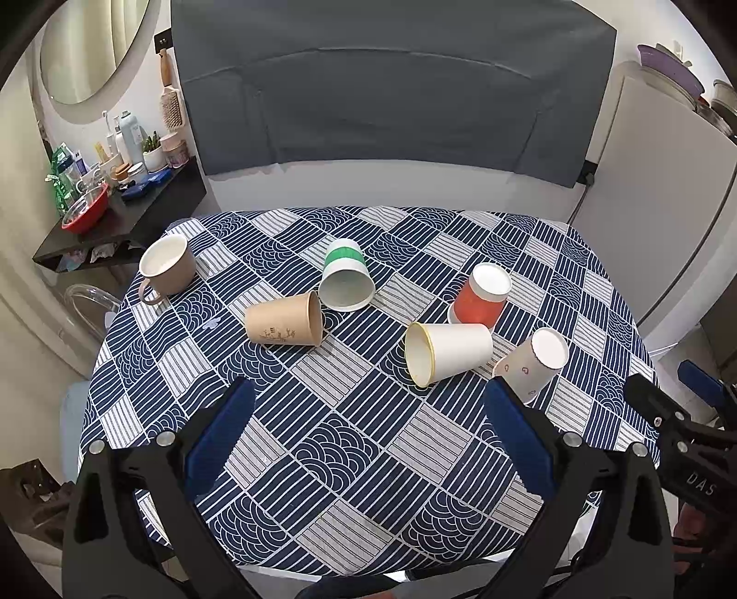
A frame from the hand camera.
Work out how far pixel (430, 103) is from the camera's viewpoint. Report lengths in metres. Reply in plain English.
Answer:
From the viewpoint of this photo, pixel (430, 103) is 0.543 metres away.
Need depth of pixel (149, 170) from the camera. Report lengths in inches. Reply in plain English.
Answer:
Relative to the camera, pixel (149, 170) sits at a depth of 22.0 inches.
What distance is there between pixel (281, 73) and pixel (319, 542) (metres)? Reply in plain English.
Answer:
Measured point to point, pixel (281, 73) and pixel (319, 542) are 0.818 metres apart.
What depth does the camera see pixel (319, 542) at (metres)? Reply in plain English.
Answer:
The range from the camera to pixel (319, 542) is 0.205 metres.
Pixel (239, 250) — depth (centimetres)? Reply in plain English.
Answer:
The camera is separated from pixel (239, 250) by 46.2 centimetres.
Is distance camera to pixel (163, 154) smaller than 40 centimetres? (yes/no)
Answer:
No
